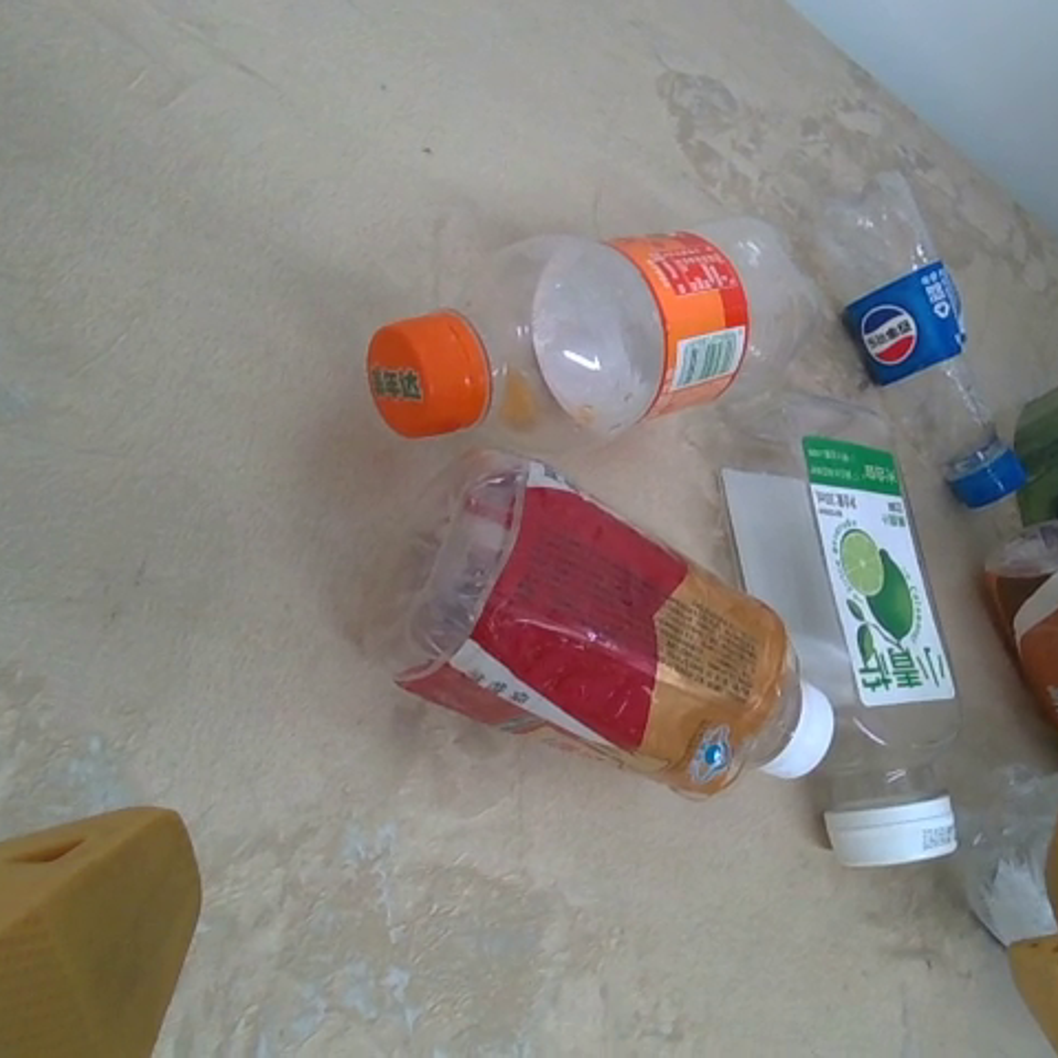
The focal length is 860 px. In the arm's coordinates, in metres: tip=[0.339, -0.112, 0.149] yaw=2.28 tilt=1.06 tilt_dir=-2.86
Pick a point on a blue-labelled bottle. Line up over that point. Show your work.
Blue-labelled bottle: at (882, 265)
Spot straight below the gripper: (256, 891)
Gap right in the picture ≈ 0.214 m
Gap up in the picture ≈ 0.268 m
Picture right, in the arm's axes = (cos(yaw), sin(yaw)) = (cos(2.28), sin(2.28)) = (-0.651, 0.759)
Picture up, in the arm's axes = (-sin(yaw), cos(yaw)) = (-0.759, -0.651)
Move = gap right · picture right + gap up · picture up = 0.214 · (-0.651, 0.759) + 0.268 · (-0.759, -0.651) = (-0.343, -0.012) m
Goal = tip + move = (0.339, -0.112) + (-0.343, -0.012) = (-0.004, -0.124) m
Distance to move = √((-0.343)² + (-0.012)²) = 0.343 m
Lined up before the move (within 0.02 m)? 0.343 ≥ 0.02, so no
